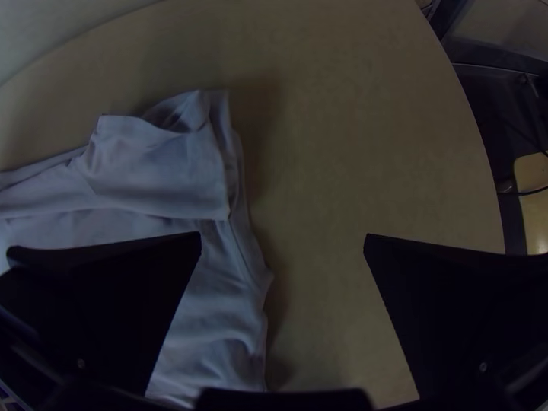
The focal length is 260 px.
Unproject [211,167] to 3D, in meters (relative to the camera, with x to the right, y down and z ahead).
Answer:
(-0.057, -0.034, 0.233)

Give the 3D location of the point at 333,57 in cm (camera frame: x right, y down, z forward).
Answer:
(7.4, -18.2, 28.1)

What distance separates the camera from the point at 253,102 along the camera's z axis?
27.7 cm

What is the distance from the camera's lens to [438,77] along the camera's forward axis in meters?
0.272

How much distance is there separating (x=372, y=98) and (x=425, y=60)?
0.118m

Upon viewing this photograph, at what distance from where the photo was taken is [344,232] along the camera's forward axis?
0.841ft

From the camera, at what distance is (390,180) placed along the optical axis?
10.24 inches

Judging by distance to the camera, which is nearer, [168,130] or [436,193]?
[168,130]

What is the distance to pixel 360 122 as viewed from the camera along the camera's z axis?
26.9cm

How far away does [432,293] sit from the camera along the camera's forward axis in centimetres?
6.2

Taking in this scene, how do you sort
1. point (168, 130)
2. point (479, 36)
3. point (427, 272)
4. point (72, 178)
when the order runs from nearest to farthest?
point (427, 272) → point (168, 130) → point (72, 178) → point (479, 36)

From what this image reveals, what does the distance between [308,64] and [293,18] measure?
88 millimetres

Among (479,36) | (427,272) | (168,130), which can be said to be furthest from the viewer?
(479,36)

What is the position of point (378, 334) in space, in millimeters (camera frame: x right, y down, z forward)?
(109, 142, 241)

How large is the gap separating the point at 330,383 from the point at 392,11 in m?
0.512

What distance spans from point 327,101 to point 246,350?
28.0cm

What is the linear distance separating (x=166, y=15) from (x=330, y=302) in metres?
0.458

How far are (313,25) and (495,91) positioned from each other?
0.685 m

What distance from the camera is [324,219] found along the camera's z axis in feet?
0.848

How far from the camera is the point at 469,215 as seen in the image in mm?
249

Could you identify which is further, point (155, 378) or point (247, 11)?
point (247, 11)

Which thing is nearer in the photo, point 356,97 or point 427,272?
point 427,272

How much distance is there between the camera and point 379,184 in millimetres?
260
